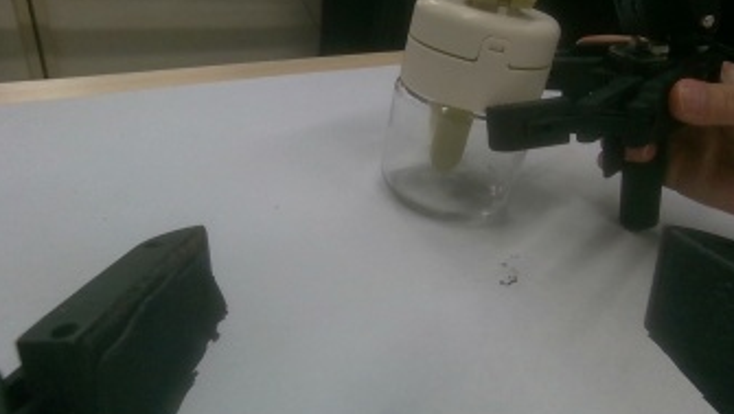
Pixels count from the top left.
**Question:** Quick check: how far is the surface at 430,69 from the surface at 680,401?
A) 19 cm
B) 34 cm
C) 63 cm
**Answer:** A

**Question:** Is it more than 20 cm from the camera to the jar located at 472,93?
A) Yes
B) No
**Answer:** A

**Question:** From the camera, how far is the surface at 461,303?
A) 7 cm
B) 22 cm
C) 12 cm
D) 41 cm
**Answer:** B

